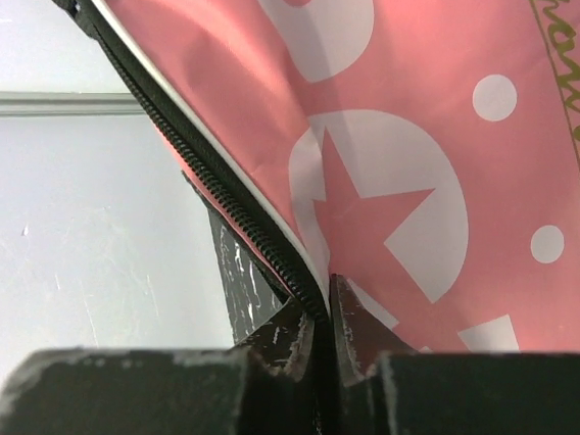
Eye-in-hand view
Taking the pink cover at <436, 133> as the fixed target, in which direction, right or left, must the black zipper at <182, 135> travel within the frame?
A: right
B: left
Answer:
A: right
If the black zipper at <182, 135> were pushed to the pink cover at <436, 133>, would it move closer to the viewer or farther from the viewer?
A: farther
B: closer
Answer:
A: farther
